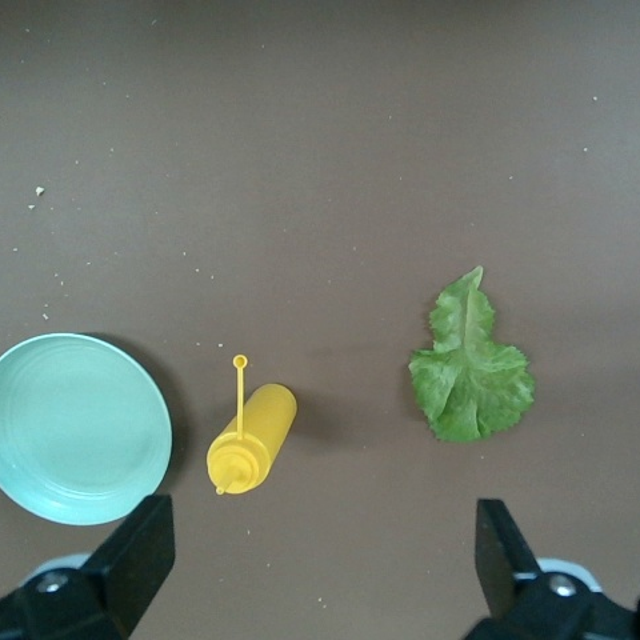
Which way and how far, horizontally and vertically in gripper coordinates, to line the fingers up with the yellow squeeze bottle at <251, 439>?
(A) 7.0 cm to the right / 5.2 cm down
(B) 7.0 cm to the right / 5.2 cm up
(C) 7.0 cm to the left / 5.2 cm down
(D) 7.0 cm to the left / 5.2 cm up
C

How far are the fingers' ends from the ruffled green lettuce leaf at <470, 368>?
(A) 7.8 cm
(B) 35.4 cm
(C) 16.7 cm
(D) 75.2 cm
B

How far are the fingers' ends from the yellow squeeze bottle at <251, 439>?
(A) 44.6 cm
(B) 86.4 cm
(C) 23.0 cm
C

